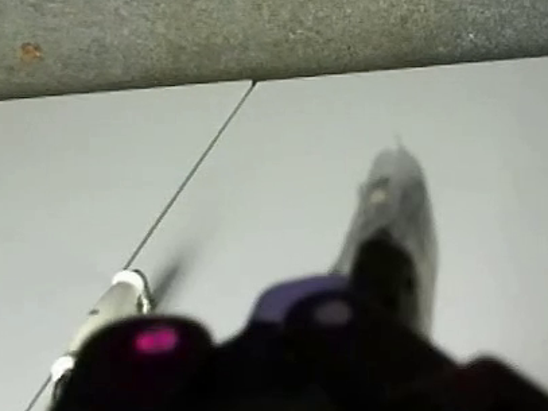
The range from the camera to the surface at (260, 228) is 27 inches.
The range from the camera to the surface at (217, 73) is 45 inches.
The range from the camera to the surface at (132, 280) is 24 inches.
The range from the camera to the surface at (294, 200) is 28 inches.
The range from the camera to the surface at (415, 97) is 35 inches.
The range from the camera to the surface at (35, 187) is 33 inches.
